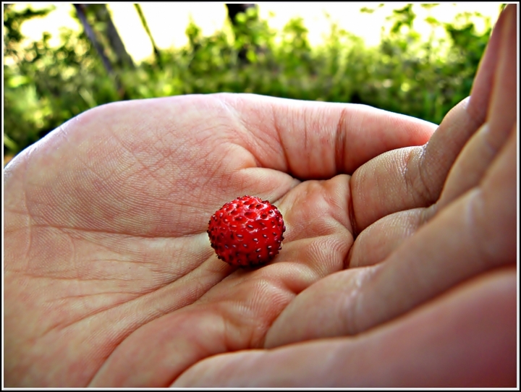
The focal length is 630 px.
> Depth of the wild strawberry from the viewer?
0.108 metres
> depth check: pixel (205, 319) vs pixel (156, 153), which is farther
pixel (156, 153)
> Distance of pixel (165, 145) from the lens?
0.126 metres
